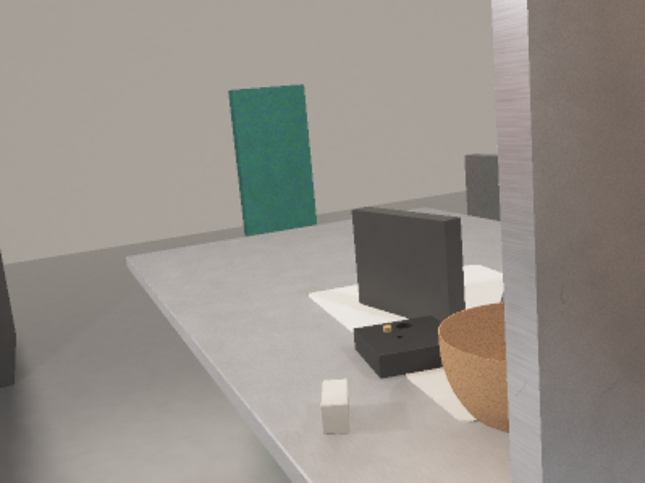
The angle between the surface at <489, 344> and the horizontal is 74°.
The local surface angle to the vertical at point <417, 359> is 0°.
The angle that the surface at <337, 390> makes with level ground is 1°.
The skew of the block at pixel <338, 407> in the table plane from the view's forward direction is 3°.
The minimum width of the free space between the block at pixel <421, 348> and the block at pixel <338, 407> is 7 centimetres.
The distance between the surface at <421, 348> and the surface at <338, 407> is 17 centimetres.
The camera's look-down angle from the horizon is 11°.
